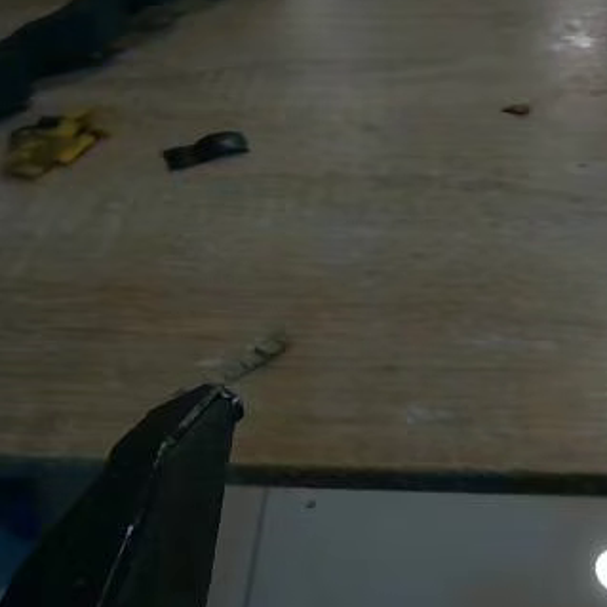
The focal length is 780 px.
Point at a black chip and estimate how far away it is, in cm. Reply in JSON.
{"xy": [202, 153], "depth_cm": 33.8}
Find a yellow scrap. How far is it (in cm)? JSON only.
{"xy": [48, 141], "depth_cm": 34.6}
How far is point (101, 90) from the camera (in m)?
0.397
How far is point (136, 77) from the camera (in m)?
0.408
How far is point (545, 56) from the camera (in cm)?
41.4
